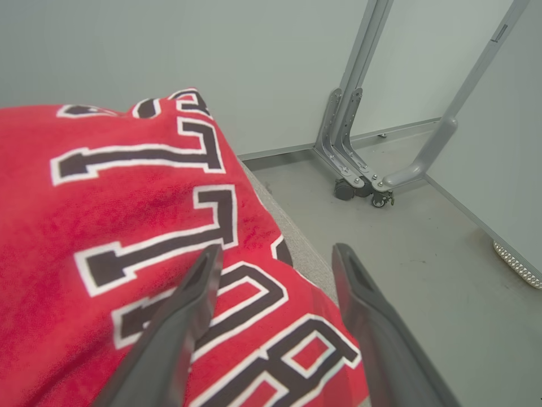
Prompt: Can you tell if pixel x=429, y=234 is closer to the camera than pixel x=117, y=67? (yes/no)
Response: no

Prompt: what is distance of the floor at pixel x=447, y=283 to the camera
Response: ~0.636 metres

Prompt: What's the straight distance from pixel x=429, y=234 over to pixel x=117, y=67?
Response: ~0.807 metres

